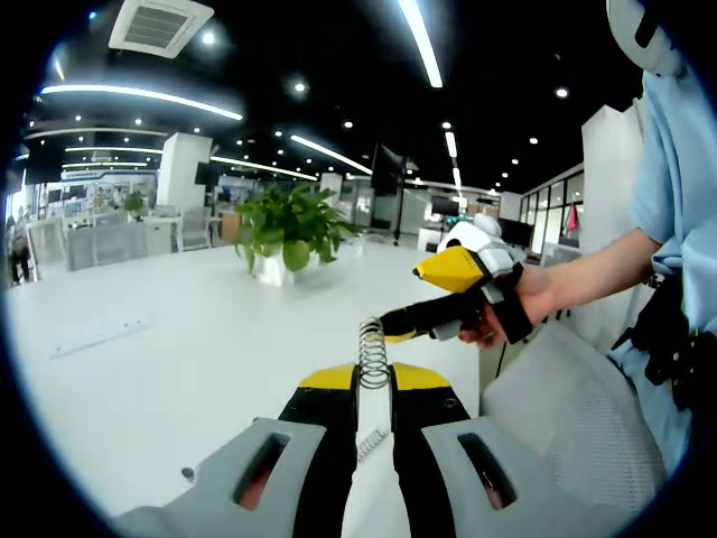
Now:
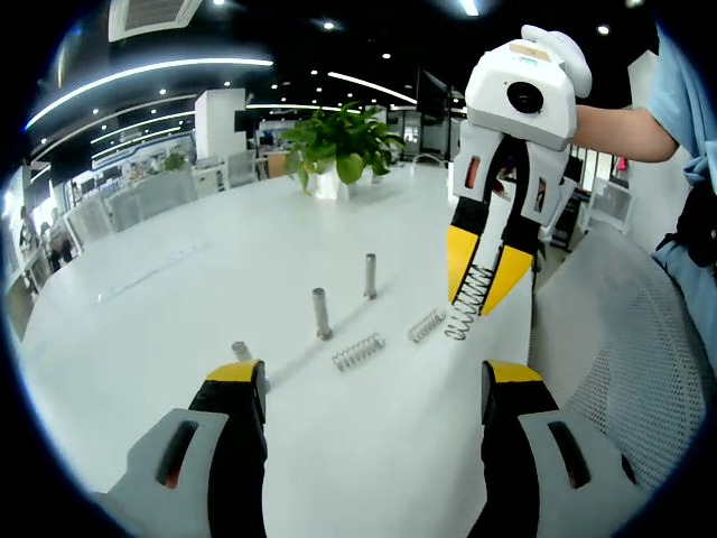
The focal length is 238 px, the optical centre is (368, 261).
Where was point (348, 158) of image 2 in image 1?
[295, 245]
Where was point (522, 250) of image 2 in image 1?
moved
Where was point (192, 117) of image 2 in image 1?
[159, 156]
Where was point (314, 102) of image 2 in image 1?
[274, 164]
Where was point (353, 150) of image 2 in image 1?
[300, 237]
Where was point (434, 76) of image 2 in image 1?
[391, 151]
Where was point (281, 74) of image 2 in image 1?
[248, 130]
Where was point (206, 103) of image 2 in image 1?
[174, 146]
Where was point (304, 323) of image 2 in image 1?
hidden
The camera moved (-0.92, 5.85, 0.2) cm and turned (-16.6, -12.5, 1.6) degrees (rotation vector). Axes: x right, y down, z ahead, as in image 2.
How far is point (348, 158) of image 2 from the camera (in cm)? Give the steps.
Same point in image 1: (295, 245)
Lens distortion: too large to triangulate
Depth by eye ≈ 58.8 cm
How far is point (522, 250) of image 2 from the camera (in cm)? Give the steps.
Same point in image 1: it moved, so can't triangulate
Depth by eye ≈ 12.2 cm
